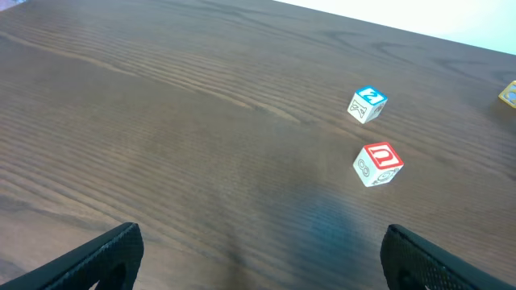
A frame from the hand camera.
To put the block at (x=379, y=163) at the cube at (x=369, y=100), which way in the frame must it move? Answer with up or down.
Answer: up
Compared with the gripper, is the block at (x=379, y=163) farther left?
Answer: No.
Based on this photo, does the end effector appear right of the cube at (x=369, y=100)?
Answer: No.
